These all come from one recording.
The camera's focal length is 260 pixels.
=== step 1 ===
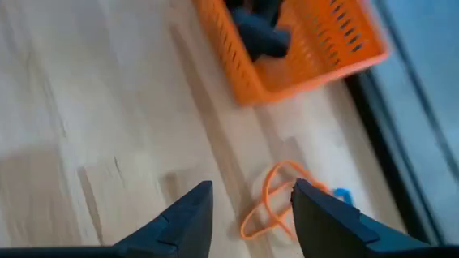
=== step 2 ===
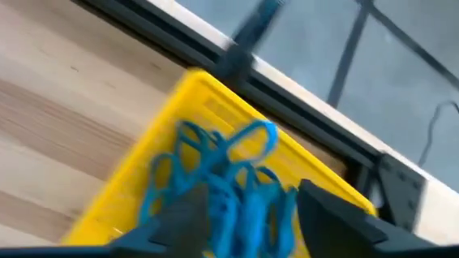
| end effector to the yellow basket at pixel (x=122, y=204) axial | 1.9 in |
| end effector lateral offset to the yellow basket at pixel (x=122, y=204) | 3.2 in to the left |
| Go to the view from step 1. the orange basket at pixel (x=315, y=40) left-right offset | 2.5 in to the right |
